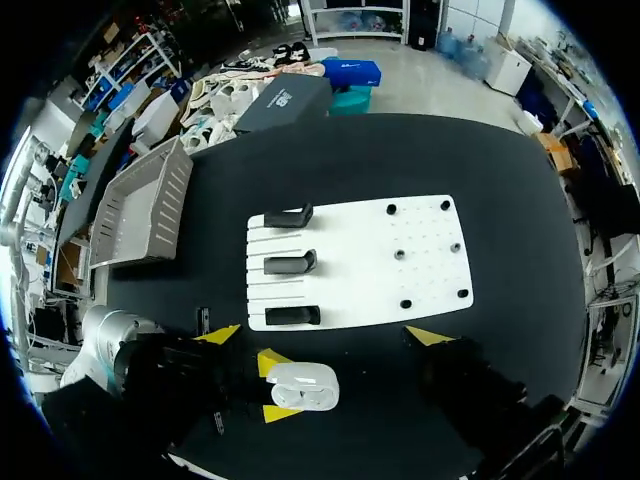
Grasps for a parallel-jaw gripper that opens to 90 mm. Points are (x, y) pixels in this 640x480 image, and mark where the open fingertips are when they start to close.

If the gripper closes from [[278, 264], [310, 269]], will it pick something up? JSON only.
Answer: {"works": false, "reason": "too_narrow"}

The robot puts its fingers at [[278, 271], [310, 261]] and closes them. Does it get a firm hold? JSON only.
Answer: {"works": false, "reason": "too_narrow"}

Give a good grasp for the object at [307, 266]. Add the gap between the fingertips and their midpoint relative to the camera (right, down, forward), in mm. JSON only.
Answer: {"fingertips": [[293, 250], [295, 283]], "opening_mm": 42, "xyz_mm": [-37, 19, 259]}

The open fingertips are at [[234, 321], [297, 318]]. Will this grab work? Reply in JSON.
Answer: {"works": false, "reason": "finger_hits_object"}

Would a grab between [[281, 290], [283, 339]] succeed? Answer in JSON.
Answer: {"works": true}

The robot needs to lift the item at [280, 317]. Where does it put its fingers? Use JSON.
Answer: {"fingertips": [[295, 297], [297, 332]]}

